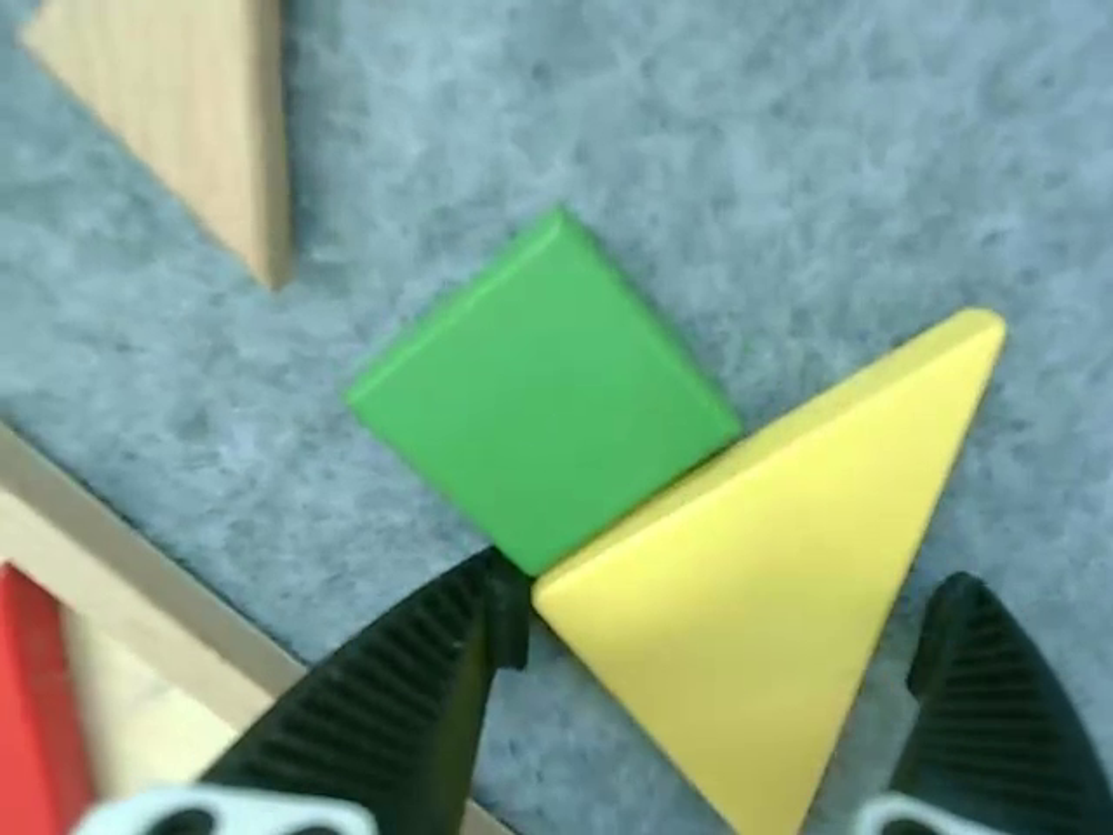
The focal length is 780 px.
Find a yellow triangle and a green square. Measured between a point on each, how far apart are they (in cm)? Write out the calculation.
Yellow triangle: at (764, 557), depth ≈ 10.0 cm
Green square: at (538, 390), depth ≈ 9.2 cm
Gap across the image ≈ 3.5 cm
Depth gap = 10.0 − 9.2 = 0.8 cm
Distance = √(gap across the image² + depth gap²) = √(3.5² + 0.8²) = 3.6 cm
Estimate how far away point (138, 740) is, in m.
0.13
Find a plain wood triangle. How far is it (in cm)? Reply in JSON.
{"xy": [174, 105], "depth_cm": 8.0}
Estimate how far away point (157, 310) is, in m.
0.10
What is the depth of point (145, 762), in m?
0.13
